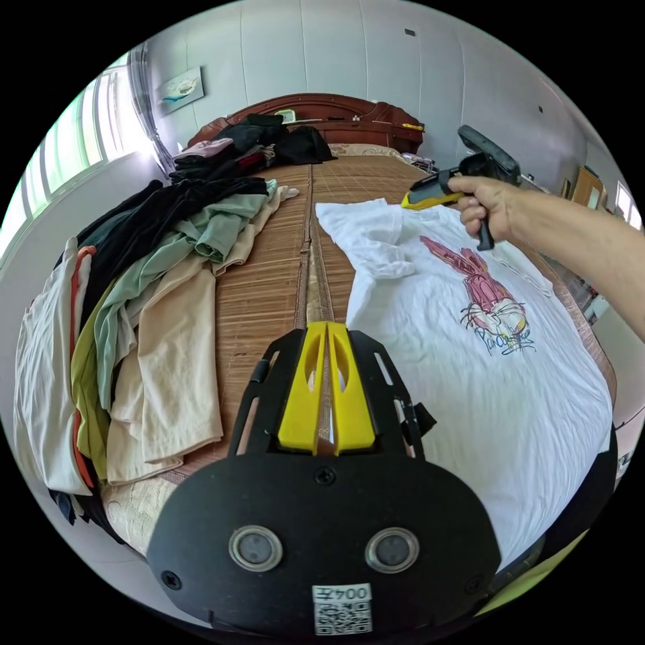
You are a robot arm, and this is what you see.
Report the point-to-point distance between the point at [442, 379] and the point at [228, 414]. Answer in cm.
Approximately 27cm.
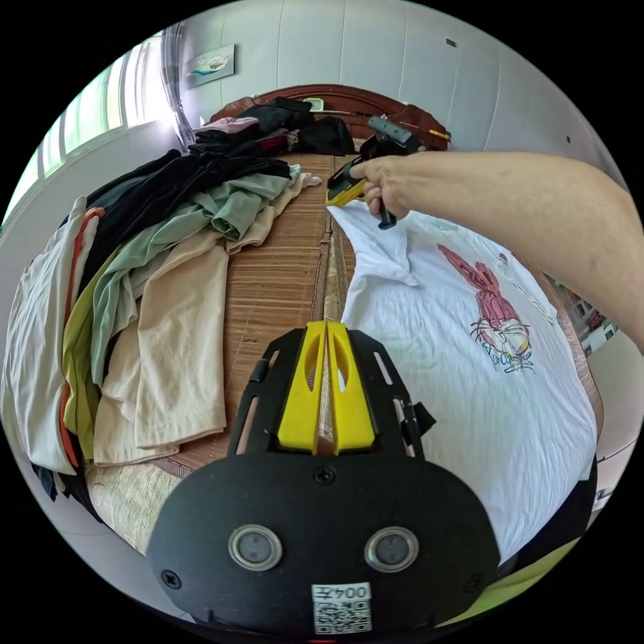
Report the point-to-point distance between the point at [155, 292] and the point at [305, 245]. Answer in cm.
Approximately 29cm.
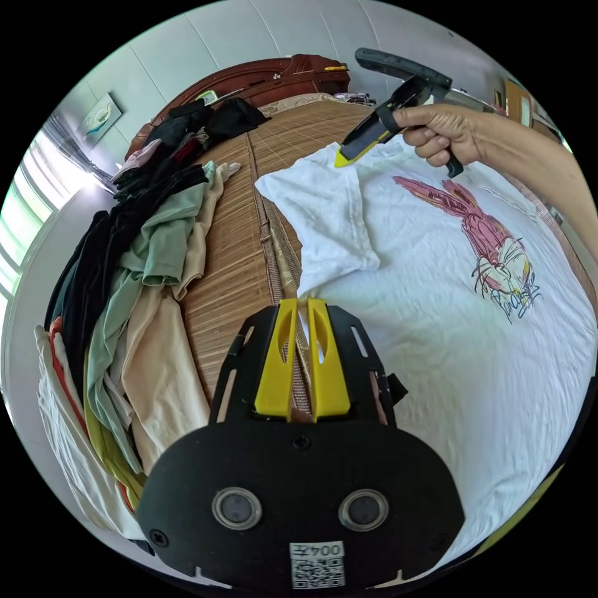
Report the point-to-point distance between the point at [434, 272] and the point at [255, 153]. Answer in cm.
Approximately 74cm.
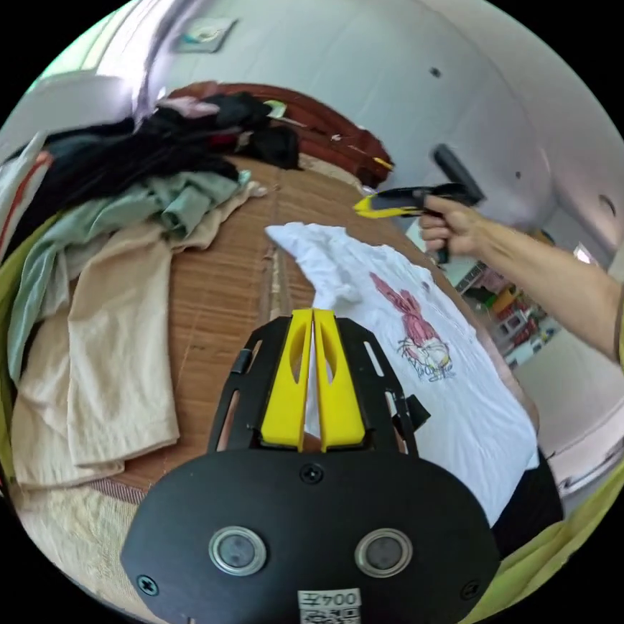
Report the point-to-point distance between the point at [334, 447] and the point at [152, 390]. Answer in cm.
Approximately 20cm.
